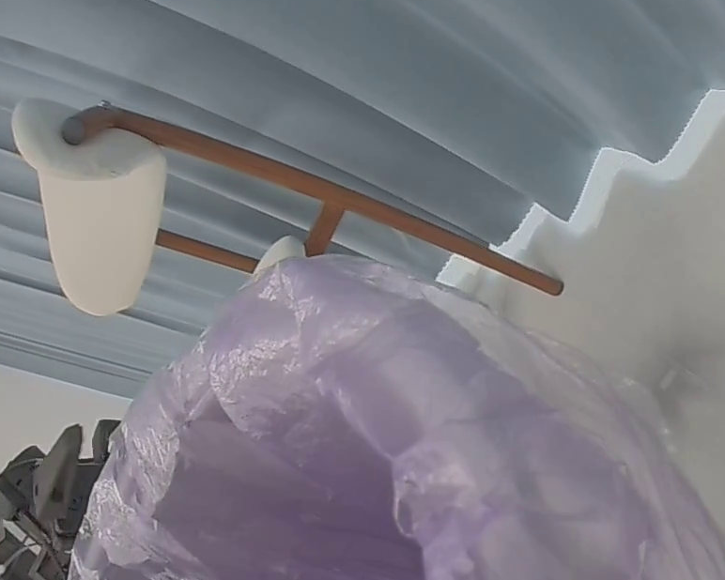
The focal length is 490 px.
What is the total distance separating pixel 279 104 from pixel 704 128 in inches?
24.28

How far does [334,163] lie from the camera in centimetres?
86.8

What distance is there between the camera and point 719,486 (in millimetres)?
373

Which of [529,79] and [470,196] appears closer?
[529,79]

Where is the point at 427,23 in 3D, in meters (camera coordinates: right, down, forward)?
(0.063, -0.362, 0.661)

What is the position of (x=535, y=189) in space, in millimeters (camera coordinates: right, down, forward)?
(257, -166, 746)

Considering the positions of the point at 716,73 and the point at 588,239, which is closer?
the point at 716,73

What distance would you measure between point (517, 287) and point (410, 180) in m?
0.266

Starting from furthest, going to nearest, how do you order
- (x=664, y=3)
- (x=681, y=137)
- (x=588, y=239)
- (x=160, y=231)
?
(x=160, y=231) > (x=588, y=239) > (x=681, y=137) > (x=664, y=3)

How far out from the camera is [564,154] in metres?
0.737

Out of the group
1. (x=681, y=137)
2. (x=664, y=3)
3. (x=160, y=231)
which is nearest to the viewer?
(x=664, y=3)

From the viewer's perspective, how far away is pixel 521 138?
0.720m

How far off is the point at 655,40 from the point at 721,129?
0.150 meters

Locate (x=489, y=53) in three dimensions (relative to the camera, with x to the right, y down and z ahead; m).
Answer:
(0.154, -0.340, 0.678)

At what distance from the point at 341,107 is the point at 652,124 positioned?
1.487 feet

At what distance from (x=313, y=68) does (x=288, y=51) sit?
38 mm

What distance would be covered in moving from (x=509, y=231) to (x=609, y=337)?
365 mm

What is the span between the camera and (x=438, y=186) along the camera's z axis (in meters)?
0.873

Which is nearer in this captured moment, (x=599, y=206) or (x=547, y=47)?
(x=547, y=47)

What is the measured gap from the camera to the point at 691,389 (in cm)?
45.2

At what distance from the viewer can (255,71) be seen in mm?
750

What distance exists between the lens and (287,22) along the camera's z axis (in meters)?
0.634

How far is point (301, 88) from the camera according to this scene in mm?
764
